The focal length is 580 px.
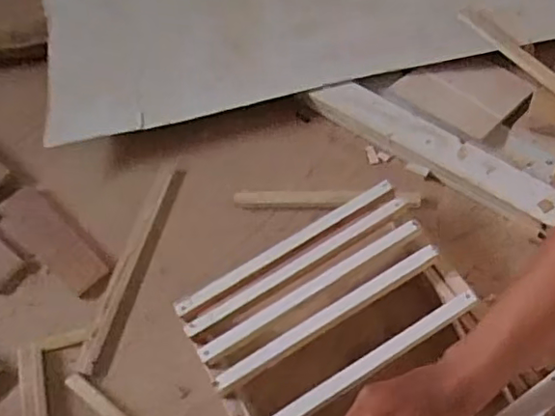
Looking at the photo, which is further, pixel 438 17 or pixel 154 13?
pixel 154 13

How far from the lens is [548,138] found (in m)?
0.72

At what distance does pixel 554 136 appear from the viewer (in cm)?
71.8

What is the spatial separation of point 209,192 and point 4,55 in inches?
18.17

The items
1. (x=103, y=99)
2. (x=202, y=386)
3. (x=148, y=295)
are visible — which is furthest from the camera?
(x=103, y=99)

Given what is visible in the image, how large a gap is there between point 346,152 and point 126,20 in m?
0.41

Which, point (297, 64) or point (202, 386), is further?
point (297, 64)

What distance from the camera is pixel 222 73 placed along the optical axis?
2.910 feet

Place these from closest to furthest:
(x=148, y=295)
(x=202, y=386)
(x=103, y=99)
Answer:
(x=202, y=386)
(x=148, y=295)
(x=103, y=99)

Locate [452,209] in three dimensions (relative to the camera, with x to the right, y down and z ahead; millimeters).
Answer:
(232, 2, 742)

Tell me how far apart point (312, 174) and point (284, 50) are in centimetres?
20.9

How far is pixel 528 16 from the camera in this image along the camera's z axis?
82.4 centimetres

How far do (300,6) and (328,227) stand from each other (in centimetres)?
41.5

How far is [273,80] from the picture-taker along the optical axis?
0.86 metres

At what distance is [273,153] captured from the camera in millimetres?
852

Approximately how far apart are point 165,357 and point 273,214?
22.7 cm

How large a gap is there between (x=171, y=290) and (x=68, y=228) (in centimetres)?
19.0

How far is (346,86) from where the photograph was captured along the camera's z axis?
0.84m

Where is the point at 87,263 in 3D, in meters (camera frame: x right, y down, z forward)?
(-0.241, 0.076, 0.845)

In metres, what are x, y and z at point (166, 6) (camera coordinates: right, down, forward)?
(-0.159, -0.310, 0.974)

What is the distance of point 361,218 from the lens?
27.33 inches

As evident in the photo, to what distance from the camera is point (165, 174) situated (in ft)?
2.83

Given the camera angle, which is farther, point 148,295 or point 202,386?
point 148,295
